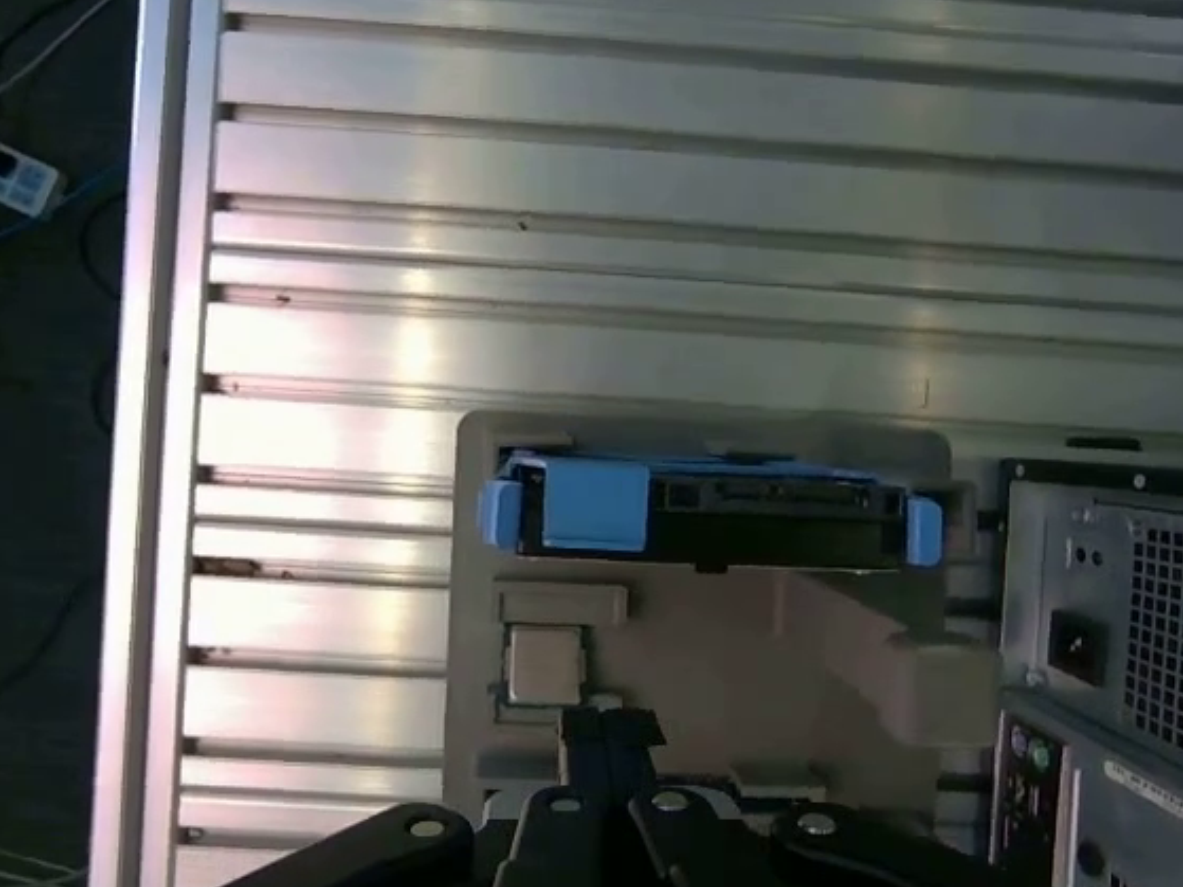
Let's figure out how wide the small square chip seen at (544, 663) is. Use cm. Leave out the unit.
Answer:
3
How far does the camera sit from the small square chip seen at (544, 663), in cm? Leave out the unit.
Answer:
35
